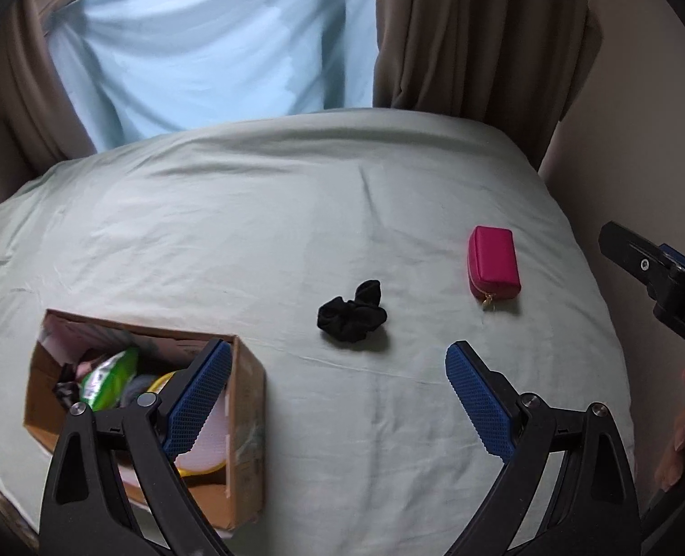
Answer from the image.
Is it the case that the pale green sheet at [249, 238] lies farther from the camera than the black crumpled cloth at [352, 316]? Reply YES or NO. YES.
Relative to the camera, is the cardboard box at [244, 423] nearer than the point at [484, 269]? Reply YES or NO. YES.
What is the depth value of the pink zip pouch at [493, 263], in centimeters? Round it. I'd estimate 32 cm.
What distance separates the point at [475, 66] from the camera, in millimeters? The depth is 456 mm.
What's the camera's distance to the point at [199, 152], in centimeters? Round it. Somewhere near 49 cm.
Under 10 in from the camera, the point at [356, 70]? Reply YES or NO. NO.
